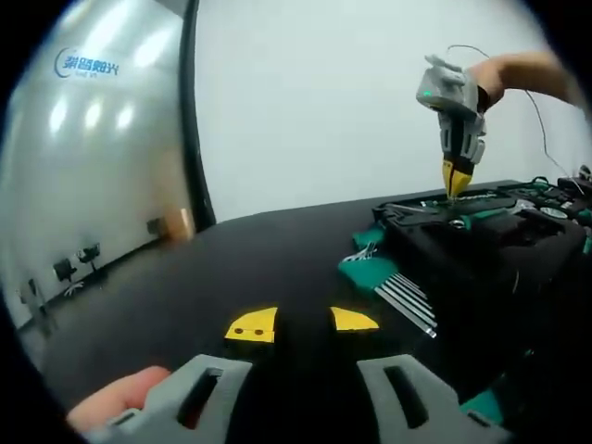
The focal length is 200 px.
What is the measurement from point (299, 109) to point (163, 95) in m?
0.466

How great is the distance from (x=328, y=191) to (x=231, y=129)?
0.374m

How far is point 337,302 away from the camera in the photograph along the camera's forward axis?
0.473ft

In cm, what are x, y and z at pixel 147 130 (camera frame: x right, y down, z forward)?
(-43.1, -26.5, 40.1)

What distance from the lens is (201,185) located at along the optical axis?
613 mm

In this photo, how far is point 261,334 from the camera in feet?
0.260

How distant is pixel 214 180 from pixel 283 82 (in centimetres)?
39.7

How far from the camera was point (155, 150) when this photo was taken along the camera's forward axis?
442 mm

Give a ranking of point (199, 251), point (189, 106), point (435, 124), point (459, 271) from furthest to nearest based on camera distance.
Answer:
point (189, 106) → point (435, 124) → point (199, 251) → point (459, 271)

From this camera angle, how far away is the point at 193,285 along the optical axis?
0.203 m

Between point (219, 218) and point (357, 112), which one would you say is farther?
point (219, 218)

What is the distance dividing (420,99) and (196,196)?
26.33 inches

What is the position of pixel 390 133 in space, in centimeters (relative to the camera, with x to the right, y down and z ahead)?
(27.9, -26.5, 49.2)

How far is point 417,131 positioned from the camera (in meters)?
0.471

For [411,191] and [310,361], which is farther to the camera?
[411,191]

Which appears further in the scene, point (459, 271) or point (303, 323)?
point (303, 323)

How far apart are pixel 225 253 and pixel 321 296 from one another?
0.196 metres

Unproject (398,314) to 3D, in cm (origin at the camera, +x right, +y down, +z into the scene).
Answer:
(7.0, 6.4, 11.0)

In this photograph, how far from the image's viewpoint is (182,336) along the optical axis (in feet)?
0.392

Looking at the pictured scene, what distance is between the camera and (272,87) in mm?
509

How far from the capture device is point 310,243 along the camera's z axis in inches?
11.21

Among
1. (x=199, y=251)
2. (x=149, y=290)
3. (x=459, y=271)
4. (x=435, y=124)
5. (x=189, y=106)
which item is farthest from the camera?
(x=189, y=106)

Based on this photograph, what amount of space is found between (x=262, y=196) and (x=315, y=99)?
34.3 cm
